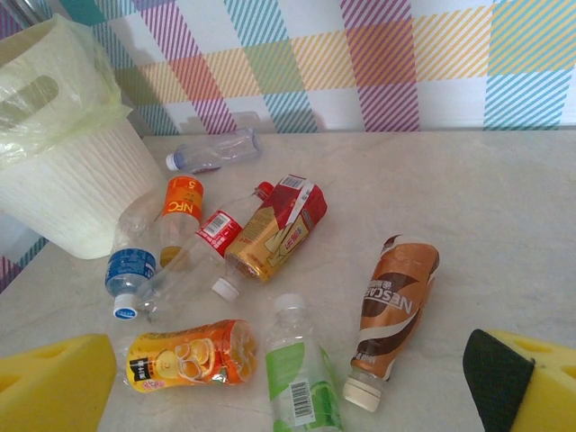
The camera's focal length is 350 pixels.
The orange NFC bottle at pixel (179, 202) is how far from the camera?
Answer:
53.3 cm.
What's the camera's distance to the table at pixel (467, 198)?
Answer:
43.5 cm.
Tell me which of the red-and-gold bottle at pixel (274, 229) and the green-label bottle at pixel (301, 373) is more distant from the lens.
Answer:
The red-and-gold bottle.
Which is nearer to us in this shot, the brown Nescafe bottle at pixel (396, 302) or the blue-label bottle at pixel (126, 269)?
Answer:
The brown Nescafe bottle.
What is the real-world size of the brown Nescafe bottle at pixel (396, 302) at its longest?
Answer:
16.0 cm.
